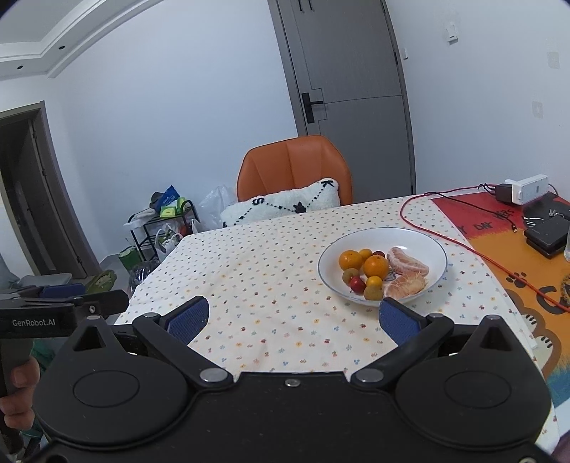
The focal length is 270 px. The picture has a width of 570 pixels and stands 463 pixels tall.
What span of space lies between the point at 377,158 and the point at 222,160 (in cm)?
124.8

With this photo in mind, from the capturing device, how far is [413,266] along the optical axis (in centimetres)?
38.7

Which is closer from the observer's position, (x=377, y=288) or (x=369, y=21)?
(x=377, y=288)

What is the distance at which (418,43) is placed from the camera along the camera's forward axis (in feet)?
3.971

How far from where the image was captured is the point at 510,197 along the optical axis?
0.503 meters

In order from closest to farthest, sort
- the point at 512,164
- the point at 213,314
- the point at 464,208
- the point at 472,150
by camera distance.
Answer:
the point at 213,314
the point at 464,208
the point at 512,164
the point at 472,150

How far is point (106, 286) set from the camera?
82.82 inches

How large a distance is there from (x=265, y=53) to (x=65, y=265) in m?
3.091

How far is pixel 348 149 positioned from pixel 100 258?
2.836 meters

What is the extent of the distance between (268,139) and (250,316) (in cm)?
179.4

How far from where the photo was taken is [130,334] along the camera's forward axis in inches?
2.96

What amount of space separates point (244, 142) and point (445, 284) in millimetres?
1907

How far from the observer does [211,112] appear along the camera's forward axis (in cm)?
187.4

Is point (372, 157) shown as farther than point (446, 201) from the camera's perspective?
Yes

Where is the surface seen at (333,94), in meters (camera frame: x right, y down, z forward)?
(0.302, -1.046, 1.770)

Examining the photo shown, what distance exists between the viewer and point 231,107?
1.854m

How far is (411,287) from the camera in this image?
0.352 m

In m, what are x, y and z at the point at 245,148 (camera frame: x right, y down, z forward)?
(-0.373, -0.687, 2.001)

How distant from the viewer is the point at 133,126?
1910mm

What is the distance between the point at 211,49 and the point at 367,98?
1.280 m

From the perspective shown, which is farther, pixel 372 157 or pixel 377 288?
pixel 372 157

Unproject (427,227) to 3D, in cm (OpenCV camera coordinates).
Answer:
(29.3, -1.7, 52.7)

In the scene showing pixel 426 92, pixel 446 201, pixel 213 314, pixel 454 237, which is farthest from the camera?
pixel 426 92
